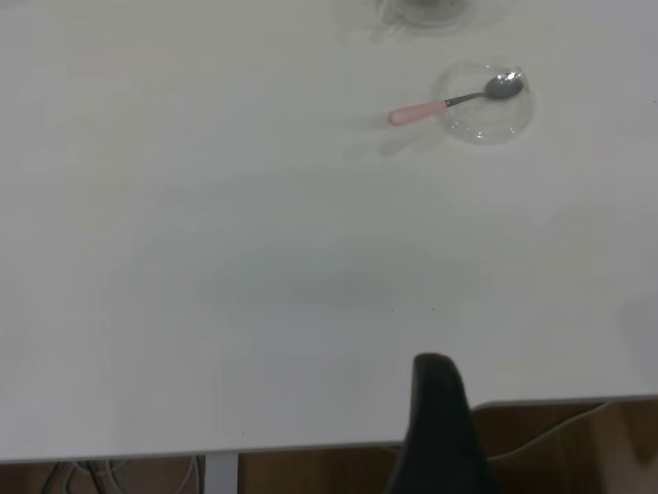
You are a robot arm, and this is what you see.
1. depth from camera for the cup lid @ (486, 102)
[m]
Depth: 0.570 m.
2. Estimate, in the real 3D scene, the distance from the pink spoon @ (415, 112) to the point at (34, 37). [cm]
approx 37.3 cm
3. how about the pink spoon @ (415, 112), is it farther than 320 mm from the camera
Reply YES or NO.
YES
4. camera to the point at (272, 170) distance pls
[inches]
Maybe 21.5 in.
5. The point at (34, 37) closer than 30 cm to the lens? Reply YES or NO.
NO
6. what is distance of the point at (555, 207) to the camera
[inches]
20.7 in.
